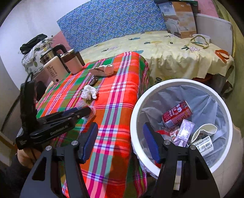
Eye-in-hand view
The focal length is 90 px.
Taking depth into account, the white bin seen at x=134, y=115 and the spot at pixel x=133, y=59 are 28.0 centimeters apart.
The z-distance from the camera to the red can seen at x=176, y=114 is 20.8 centimeters.
Measured in 3D, the distance from the spot at pixel x=131, y=166 to the red can seen at x=176, y=114 is 16.6 centimeters.
The distance from the camera to the white bin seen at x=134, y=115 is 18.2 centimeters.
Relative to the camera, the spot at pixel x=167, y=34 is deeper than the spot at pixel x=131, y=166 by 71.8 centimeters.
From the camera's viewpoint, the closer of the spot at pixel x=80, y=112 and the spot at pixel x=51, y=130 is the spot at pixel x=51, y=130.
